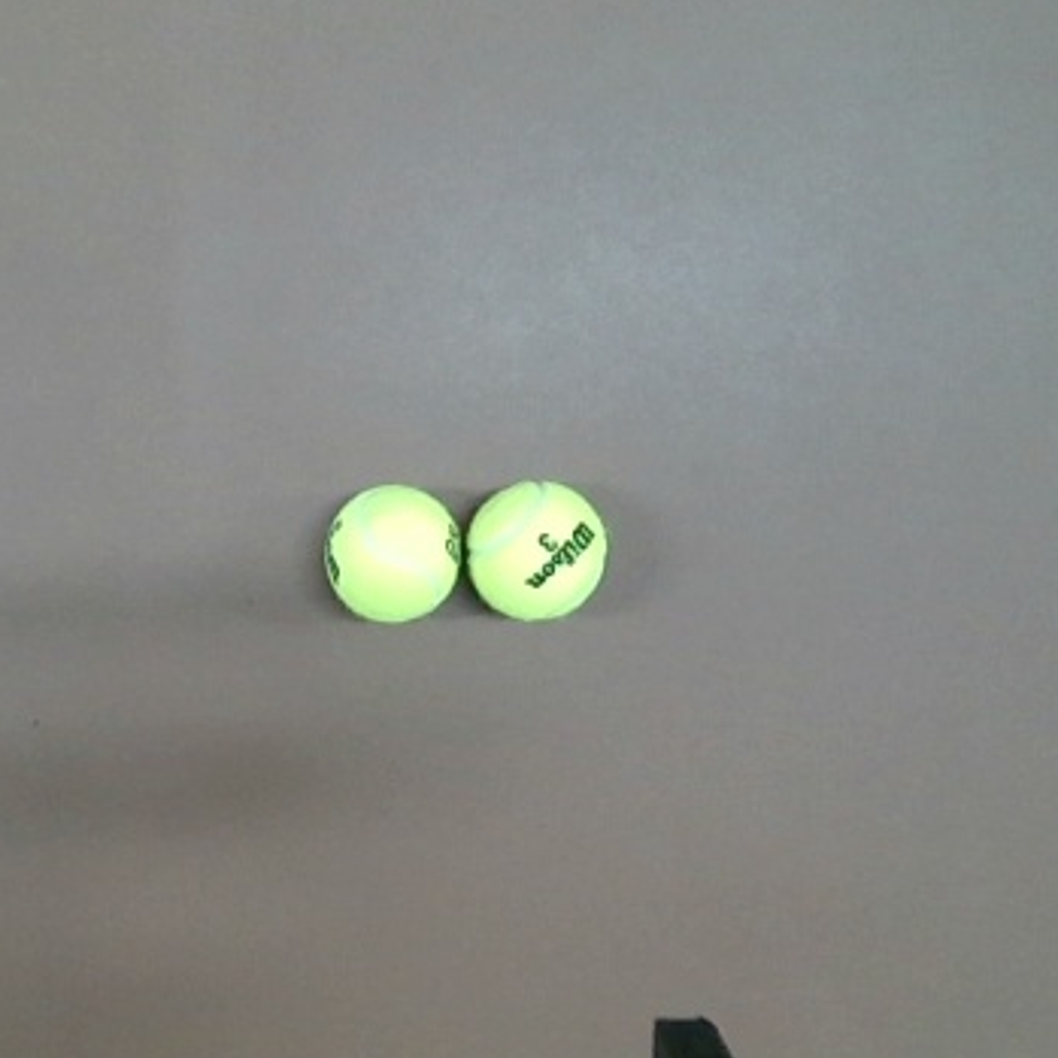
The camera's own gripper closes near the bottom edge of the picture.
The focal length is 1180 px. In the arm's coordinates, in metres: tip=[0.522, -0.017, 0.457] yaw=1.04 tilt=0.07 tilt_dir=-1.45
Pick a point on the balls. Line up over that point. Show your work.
Balls: pixel (395, 556)
Going straight down, the gripper lands at: (402, 606)
Offset right in the picture ~ -0.003 m
Offset up in the picture ~ 0.025 m
Picture right, in the arm's axes = (cos(yaw), sin(yaw)) = (cos(1.04), sin(1.04)) = (0.506, 0.862)
Picture up, in the arm's axes = (-sin(yaw), cos(yaw)) = (-0.862, 0.506)
Move = offset right * picture right + offset up * picture up = -0.003 * (0.506, 0.862) + 0.025 * (-0.862, 0.506) = (-0.023, 0.010) m
New position = tip + move = (0.522, -0.017) + (-0.023, 0.010) = (0.499, -0.007) m
Distance to move = sqrt((-0.023)**2 + 0.010**2) = 0.025 m
Already lined up (within 0.02 m)? 0.025 >= 0.02, so no
